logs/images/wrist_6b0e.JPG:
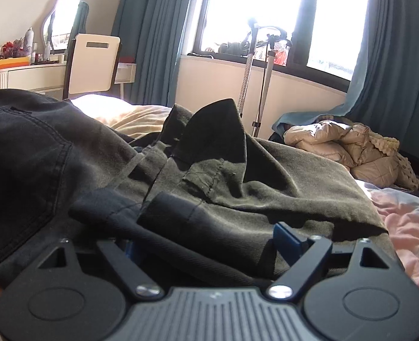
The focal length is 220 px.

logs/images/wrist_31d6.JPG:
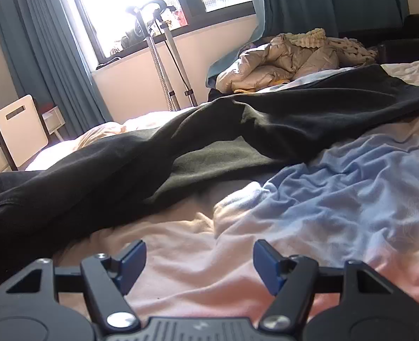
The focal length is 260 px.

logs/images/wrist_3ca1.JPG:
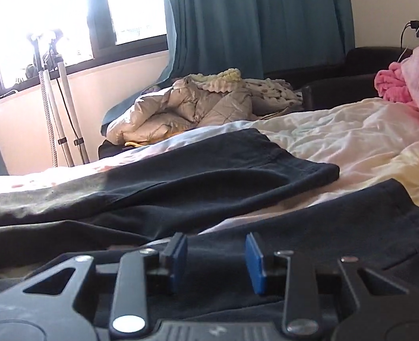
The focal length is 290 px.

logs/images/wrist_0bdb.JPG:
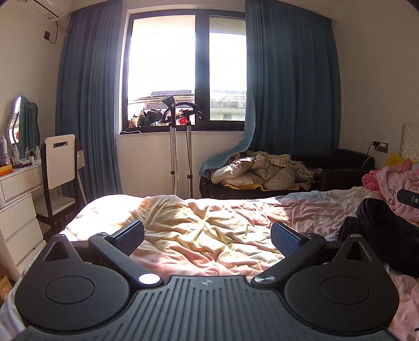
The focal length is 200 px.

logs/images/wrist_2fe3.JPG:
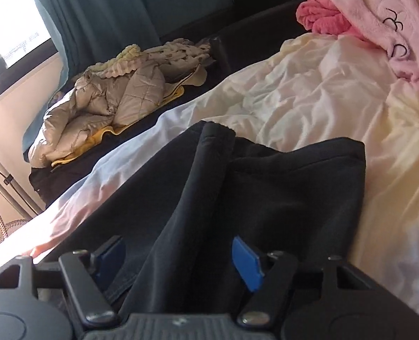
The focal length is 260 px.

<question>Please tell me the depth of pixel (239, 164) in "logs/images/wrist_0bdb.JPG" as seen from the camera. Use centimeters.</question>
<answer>136.1 centimetres</answer>
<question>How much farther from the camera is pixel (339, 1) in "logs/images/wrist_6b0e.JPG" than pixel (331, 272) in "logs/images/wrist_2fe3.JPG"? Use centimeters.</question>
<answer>102.1 centimetres</answer>
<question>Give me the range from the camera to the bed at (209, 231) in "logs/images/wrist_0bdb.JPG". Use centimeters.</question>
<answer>52.9 centimetres</answer>
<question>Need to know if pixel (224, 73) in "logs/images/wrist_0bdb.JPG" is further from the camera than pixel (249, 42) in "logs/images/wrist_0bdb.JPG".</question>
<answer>yep</answer>
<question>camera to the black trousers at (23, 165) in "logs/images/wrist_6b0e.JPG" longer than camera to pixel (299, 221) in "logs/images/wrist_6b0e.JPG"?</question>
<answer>nope</answer>
